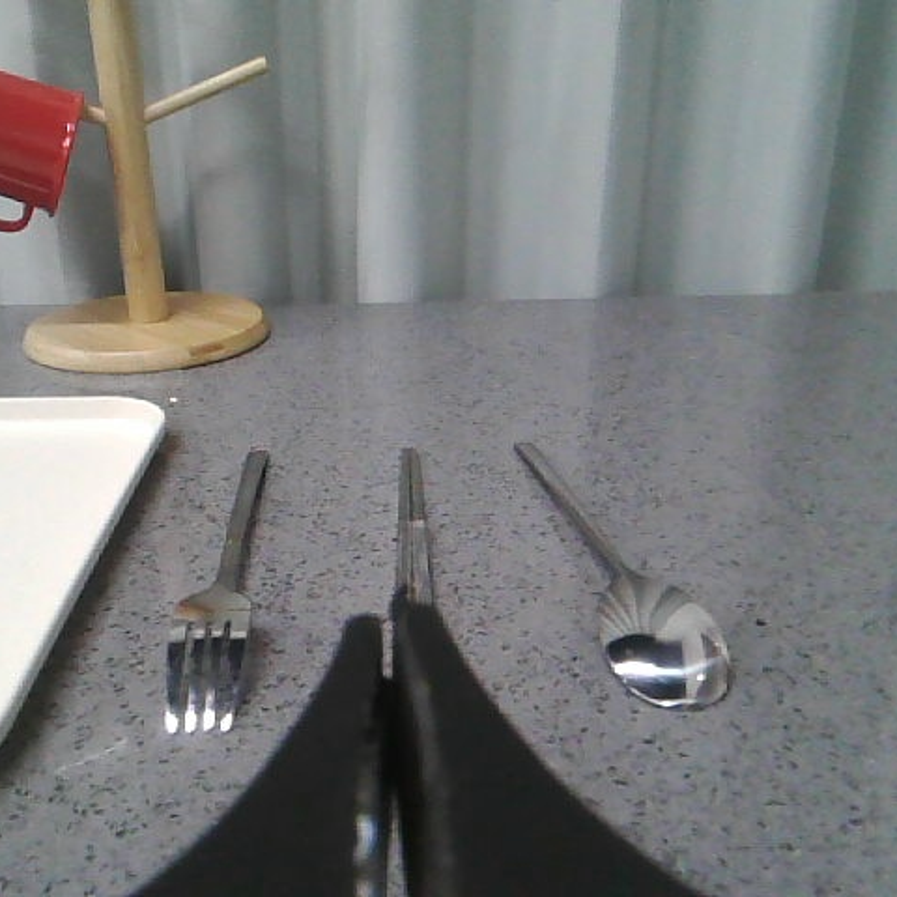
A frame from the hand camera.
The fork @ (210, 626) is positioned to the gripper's left.
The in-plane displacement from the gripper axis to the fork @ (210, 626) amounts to 5 cm left and 8 cm down.
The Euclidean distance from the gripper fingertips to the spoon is 18 cm.
